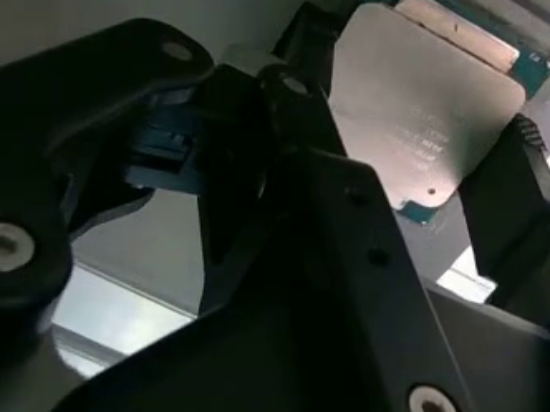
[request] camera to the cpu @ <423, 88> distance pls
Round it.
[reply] Its depth is about 5 inches.
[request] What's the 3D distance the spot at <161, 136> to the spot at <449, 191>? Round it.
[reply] 3 inches or so.
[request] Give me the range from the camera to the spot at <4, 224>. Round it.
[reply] About 3 inches.
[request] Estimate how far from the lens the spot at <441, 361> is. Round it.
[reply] It's 3 inches away.
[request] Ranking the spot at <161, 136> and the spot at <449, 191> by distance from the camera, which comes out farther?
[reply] The spot at <449, 191>.
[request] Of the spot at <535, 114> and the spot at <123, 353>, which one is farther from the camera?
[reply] Farther: the spot at <123, 353>
